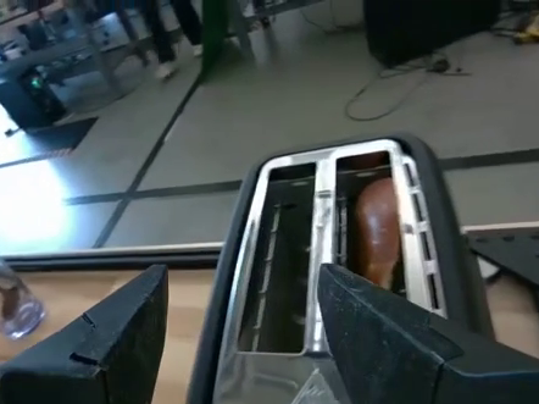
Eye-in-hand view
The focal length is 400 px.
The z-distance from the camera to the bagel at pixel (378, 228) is 209 mm.
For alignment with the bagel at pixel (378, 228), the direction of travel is right.
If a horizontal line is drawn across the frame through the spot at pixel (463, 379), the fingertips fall above it.
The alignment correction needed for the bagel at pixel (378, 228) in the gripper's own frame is 75 mm right and 22 mm down.
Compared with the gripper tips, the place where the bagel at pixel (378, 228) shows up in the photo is higher.
